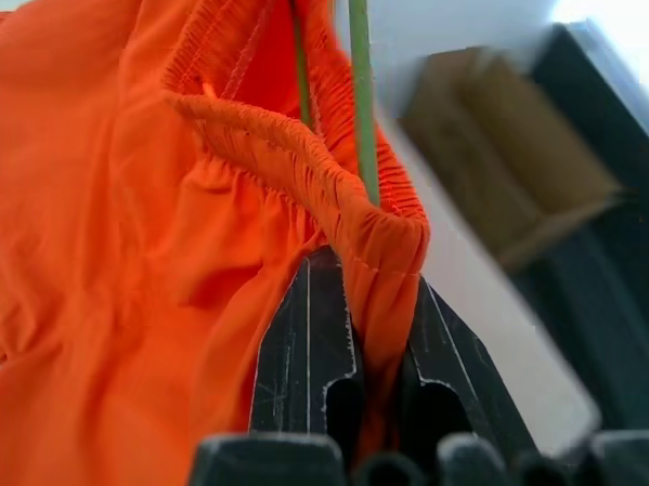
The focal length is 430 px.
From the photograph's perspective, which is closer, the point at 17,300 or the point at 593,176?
the point at 17,300

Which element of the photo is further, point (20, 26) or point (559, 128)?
point (559, 128)

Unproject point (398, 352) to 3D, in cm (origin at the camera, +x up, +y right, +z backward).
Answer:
(-1.7, 1.2, -6.7)

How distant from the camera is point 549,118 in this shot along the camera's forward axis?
945mm

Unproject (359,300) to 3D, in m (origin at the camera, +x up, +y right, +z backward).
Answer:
(-0.009, 0.005, -0.066)

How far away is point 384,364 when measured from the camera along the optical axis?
6.8cm

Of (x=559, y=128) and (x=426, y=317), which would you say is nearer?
(x=426, y=317)

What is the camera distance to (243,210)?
0.380 feet

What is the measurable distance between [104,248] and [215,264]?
84 mm

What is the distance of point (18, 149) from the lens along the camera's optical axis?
0.20m

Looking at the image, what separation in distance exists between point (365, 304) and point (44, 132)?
0.641ft

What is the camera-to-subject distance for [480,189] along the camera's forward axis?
36.43 inches

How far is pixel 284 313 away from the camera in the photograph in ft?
0.23

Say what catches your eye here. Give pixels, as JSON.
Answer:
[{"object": "thin green wire hanger", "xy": [360, 88]}]

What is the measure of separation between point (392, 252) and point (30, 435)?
7.63 inches

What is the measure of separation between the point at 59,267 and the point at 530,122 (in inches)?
39.02

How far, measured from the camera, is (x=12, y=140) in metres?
0.20

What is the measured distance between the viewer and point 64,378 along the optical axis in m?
0.18
